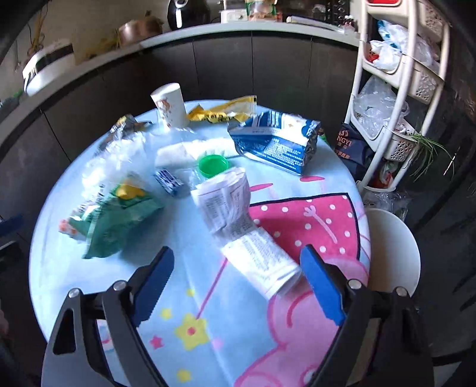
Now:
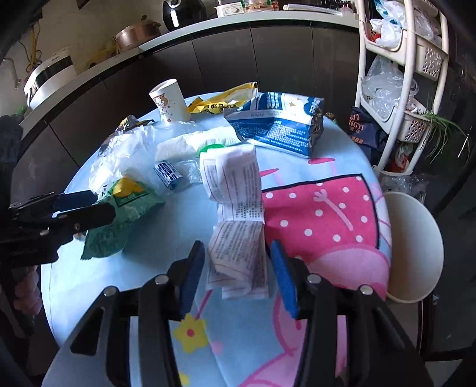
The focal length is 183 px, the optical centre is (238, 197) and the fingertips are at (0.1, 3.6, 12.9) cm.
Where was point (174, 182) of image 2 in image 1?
[176, 189]
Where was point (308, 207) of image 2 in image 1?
[298, 220]
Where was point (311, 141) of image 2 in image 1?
[304, 160]
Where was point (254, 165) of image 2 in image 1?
[246, 187]
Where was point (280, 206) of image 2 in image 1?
[274, 219]
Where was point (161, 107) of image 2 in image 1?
[162, 111]
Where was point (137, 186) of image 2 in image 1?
[140, 191]
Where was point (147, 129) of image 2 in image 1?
[146, 136]
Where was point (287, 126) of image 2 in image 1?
[284, 145]
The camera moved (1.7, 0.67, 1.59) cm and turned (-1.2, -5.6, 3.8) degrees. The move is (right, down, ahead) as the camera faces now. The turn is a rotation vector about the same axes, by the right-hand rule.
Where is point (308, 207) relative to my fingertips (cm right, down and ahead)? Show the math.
Same point in image 1: (298, 220)
Lens distortion: small
Corrected for the turn = (298, 220) rotated by (1.2, 5.6, -3.8) degrees = (320, 212)
Disparity in x = 320 − 308 = 12 px
Pixels from centre = 320 − 238 = 82 px
Depth = (focal length × move right − pixels from centre × move ahead) / disparity = (183 × 1.7 − 82 × 1.59) / 12 = (311.1 − 130.38) / 12 = 180.72 / 12 = 15.1 cm
Right of the camera ≈ 6.0 cm
Down from the camera ≈ 0.8 cm
Offset = (right, down, depth) − fingertips = (6.0, 0.8, 15.1) − (0.1, 3.6, 12.9) = (5.9, -2.8, 2.2) cm
Is that point where the fingertips would close? no
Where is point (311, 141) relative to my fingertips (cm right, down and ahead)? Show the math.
Same point in image 1: (304, 160)
Lens distortion: too large to triangulate
Depth by eye ≈ 17.9 cm
Right of the camera ≈ 7.8 cm
Down from the camera ≈ -6.0 cm
Offset = (right, down, depth) − fingertips = (7.8, -6.0, 17.9) − (0.1, 3.6, 12.9) = (7.7, -9.6, 5.0) cm
Is that point where the fingertips would close? no
